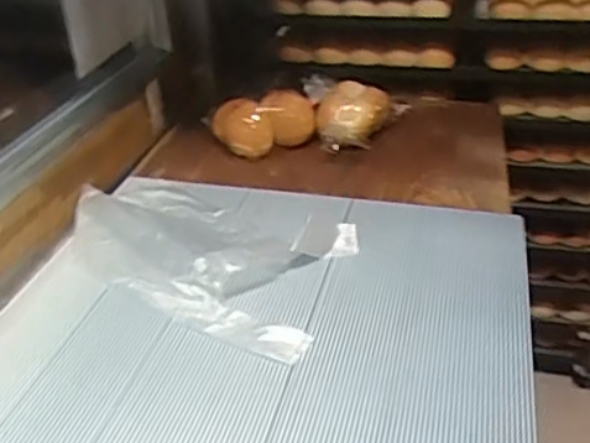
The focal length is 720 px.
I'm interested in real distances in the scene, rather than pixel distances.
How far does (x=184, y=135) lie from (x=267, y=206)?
398 mm

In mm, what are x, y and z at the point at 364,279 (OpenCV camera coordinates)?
(85, 71, 893)

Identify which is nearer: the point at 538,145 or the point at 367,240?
the point at 367,240

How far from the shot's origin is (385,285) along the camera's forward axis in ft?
2.898

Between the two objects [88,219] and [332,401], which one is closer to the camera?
[332,401]

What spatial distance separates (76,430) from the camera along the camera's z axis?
739 millimetres

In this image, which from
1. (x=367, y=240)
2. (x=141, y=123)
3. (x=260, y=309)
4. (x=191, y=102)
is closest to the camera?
(x=260, y=309)

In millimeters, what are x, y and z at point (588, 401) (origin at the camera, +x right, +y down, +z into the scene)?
(683, 419, 1686)

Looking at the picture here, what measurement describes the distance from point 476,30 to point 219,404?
106.8 centimetres

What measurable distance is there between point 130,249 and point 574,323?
1158 mm

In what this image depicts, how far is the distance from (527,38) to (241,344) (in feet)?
3.248

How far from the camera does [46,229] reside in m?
1.009

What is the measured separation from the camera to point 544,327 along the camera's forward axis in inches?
67.34

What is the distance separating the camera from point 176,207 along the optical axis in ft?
3.547

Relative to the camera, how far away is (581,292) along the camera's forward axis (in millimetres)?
1641

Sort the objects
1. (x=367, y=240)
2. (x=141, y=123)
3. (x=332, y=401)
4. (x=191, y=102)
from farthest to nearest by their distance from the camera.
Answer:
(x=191, y=102) > (x=141, y=123) > (x=367, y=240) > (x=332, y=401)

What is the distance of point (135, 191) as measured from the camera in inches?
44.27

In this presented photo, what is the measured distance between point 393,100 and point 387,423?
2.513 ft

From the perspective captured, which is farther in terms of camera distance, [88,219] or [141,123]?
[141,123]

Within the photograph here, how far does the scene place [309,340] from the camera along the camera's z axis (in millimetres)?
794

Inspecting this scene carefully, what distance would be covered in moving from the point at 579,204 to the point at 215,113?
80.6 centimetres

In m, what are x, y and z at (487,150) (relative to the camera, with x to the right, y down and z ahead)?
(0.338, -0.125, 1.270)

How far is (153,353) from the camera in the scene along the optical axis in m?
0.815
